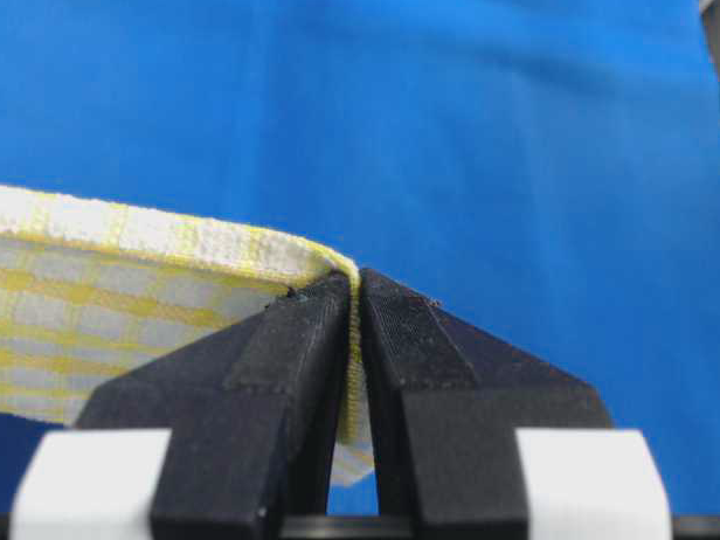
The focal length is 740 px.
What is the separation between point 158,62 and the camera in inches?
12.61

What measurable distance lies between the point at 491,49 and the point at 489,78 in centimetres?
2.1

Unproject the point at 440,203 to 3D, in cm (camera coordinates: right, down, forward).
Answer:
(3.5, -2.9, 32.6)

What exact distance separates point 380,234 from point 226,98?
0.090m

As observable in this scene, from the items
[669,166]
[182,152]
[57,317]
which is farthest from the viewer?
[669,166]

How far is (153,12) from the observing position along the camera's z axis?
0.333 m

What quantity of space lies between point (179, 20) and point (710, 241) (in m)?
0.272

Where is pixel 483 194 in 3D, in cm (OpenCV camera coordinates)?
(5.6, -3.4, 33.6)

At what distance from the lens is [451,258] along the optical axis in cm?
31.2

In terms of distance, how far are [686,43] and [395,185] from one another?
0.749 ft

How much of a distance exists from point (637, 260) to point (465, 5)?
164 mm

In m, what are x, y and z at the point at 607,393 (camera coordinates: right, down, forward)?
(0.036, 0.018, 0.109)

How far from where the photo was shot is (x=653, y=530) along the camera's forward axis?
0.067 metres

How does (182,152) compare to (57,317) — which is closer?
(57,317)

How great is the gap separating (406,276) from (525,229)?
0.216ft

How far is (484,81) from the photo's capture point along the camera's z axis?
0.374 meters

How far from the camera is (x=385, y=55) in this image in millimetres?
363

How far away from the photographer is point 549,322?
5.22 inches

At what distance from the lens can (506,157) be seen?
0.352 m

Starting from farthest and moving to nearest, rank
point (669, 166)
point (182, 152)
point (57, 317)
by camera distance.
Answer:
point (669, 166)
point (182, 152)
point (57, 317)

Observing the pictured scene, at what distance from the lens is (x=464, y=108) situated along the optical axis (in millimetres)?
361

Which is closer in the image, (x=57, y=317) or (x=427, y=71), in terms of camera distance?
(x=57, y=317)
